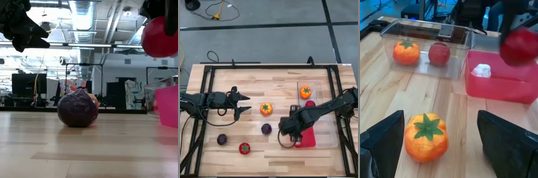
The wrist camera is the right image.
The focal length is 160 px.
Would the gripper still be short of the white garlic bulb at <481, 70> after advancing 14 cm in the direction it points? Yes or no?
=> yes
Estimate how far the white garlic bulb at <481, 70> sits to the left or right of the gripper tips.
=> That's 128 mm to the right.
